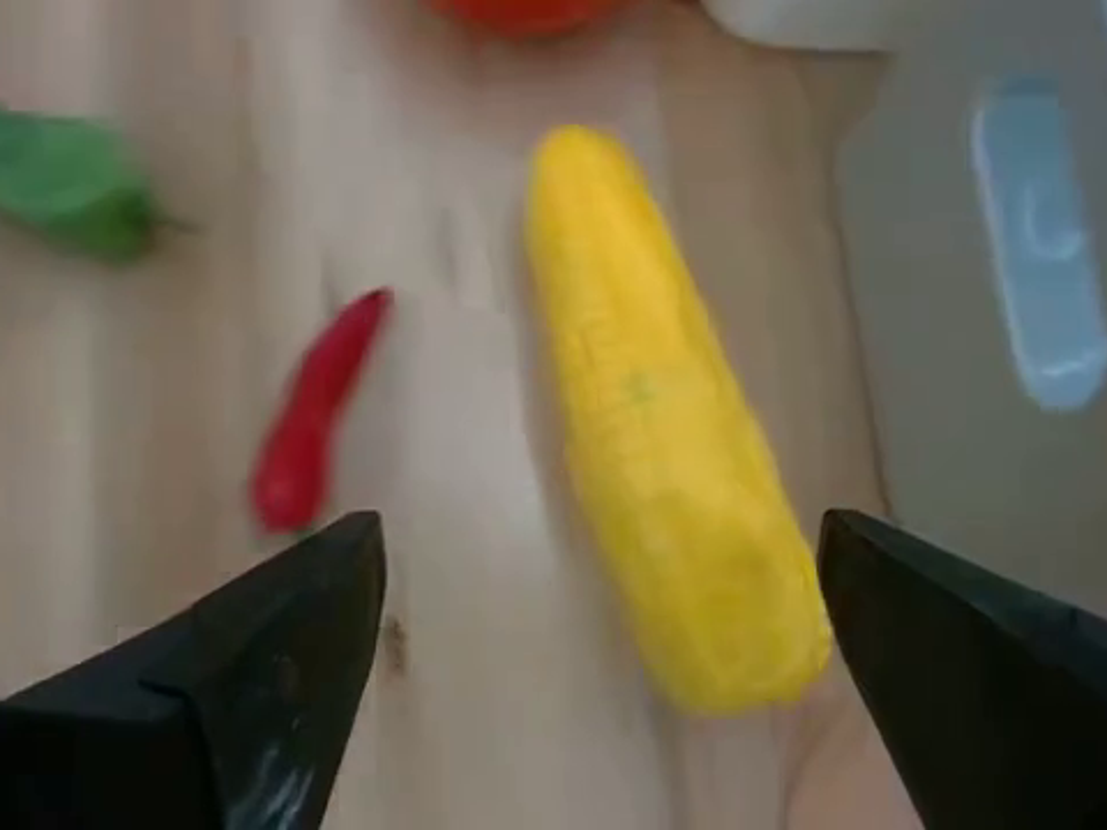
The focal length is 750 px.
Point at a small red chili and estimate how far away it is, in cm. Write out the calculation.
Pixel: (314, 404)
Edges: (273, 534), (349, 302)
Span in pixels = sqrt((349 - 273)^2 + (534 - 302)^2) = 244 px
Physical span: about 5.0 cm
Distance from the camera = focal length * physical span / span in pixels = 750 * 5.0 / 244 = 15.4 cm
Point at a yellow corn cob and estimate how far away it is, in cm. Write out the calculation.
Pixel: (665, 416)
Edges: (537, 148), (768, 704)
Span in pixels = sqrt((768 - 537)^2 + (704 - 148)^2) = 602 px
Physical span: about 11.7 cm
Distance from the camera = focal length * physical span / span in pixels = 750 * 11.7 / 602 = 14.6 cm
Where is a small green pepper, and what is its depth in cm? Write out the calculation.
Pixel: (58, 178)
Edges: (31, 230), (90, 120)
Span in pixels = sqrt((90 - 31)^2 + (230 - 120)^2) = 125 px
Physical span: about 2.4 cm
Distance from the camera = focal length * physical span / span in pixels = 750 * 2.4 / 125 = 14.4 cm
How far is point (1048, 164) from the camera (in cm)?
12.8
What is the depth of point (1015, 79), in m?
0.125
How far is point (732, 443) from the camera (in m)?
0.137
